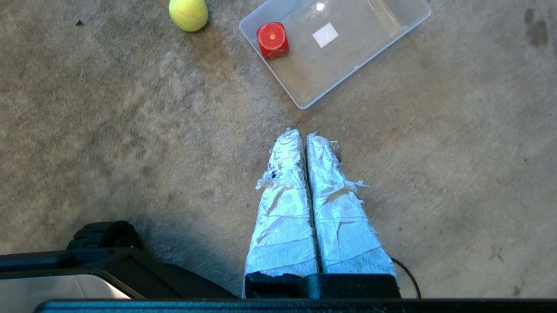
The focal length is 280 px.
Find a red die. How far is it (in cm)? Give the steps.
Position in the image: (273, 40)
Edge pixels: (258, 44), (286, 37)
Apparent span = √((286 − 258)² + (44 − 37)²) = 29 px
Real span ≈ 4.9 cm
Depth = focal length × real span ÷ apparent span = 280 × 4.9 ÷ 29 = 47.3 cm
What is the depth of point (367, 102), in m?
0.533
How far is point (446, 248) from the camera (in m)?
0.547
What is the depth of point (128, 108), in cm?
54.7
